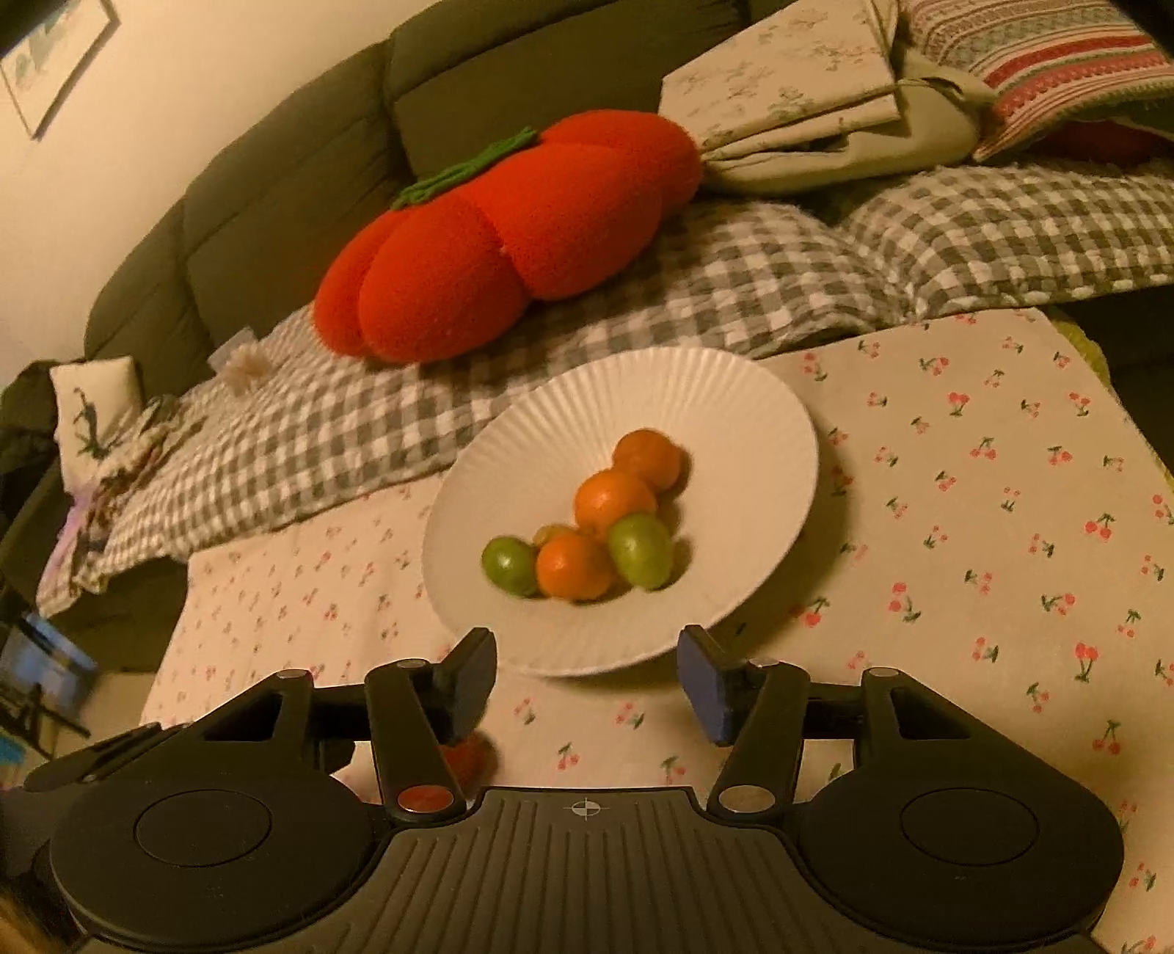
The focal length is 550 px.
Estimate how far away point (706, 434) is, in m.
0.294
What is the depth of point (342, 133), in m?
0.702
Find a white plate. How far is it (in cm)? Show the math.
Position in the image: (743, 428)
Opposite edges: (440, 618), (799, 400)
Apparent size = sqrt((799 - 440)^2 + (618 - 400)^2) = 420 px
True size: about 20.5 cm
Depth = focal length * true size / apparent size = 550 * 20.5 / 420 = 26.8 cm
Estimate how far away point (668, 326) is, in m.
0.348
